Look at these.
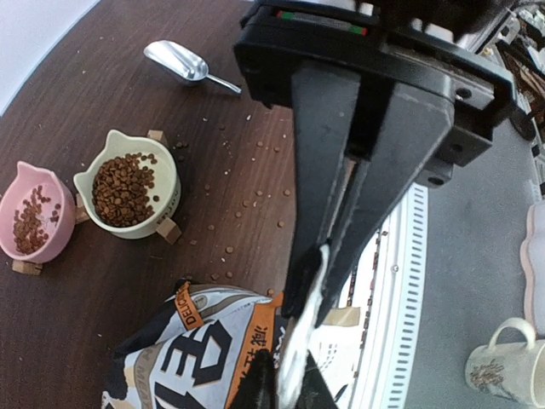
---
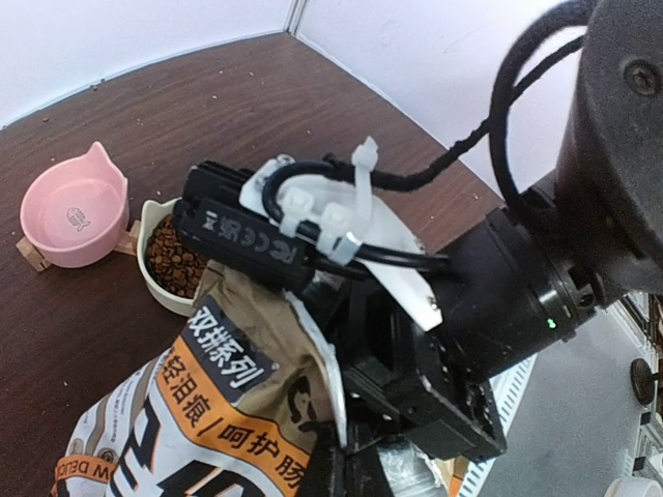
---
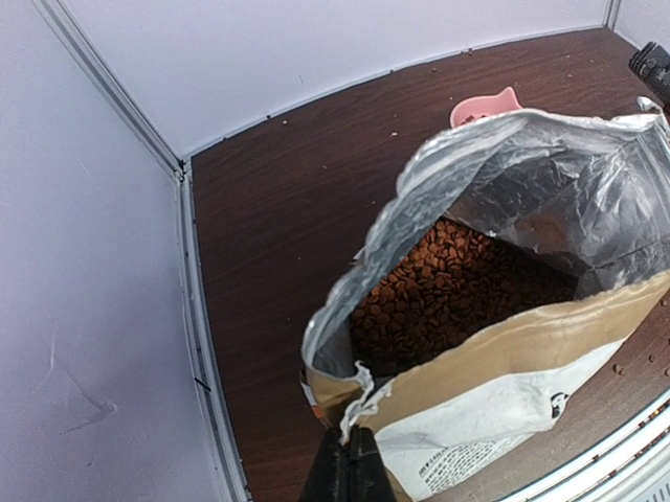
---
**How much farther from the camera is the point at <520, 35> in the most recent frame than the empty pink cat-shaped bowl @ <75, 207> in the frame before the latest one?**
32.6 centimeters

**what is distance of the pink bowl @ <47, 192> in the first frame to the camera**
31.8 centimeters

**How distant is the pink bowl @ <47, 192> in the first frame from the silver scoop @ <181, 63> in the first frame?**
28.5 centimeters

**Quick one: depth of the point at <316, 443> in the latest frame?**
36.3 centimeters

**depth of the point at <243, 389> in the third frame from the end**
6.7 centimeters

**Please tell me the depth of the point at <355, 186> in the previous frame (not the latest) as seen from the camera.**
10.3 centimeters

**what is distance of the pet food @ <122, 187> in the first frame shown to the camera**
32.0 centimeters

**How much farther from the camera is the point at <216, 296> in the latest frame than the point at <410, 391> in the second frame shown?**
38.8 centimeters

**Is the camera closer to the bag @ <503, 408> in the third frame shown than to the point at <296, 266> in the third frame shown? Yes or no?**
yes

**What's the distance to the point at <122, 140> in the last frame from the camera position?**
50.0 centimeters

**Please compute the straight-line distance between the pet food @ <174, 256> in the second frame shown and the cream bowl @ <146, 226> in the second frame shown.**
4.3 centimeters

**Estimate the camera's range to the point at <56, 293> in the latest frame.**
27.3 centimeters

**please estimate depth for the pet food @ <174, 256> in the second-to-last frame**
31.6 centimeters

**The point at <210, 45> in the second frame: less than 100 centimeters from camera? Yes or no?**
yes

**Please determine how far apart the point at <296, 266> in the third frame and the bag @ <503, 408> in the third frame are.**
37.9 centimeters

